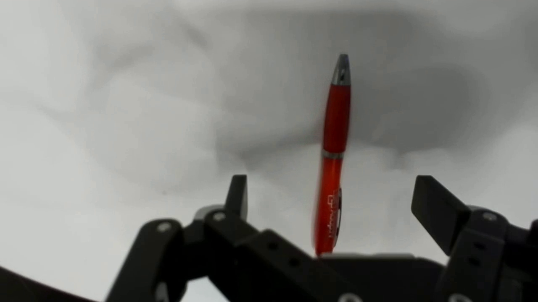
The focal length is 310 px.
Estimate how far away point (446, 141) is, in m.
0.183
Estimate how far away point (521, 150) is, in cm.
18.6
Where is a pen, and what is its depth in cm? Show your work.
Position in the image: (336, 122)
Opposite edges: (322, 153), (343, 155)
Apparent size = sqrt((343 - 322)^2 + (155 - 153)^2) = 21 px
Physical size ≈ 1.2 cm
Distance = focal length * physical size / apparent size = 310 * 1.2 / 21 = 17.7 cm
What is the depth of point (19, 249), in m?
0.212
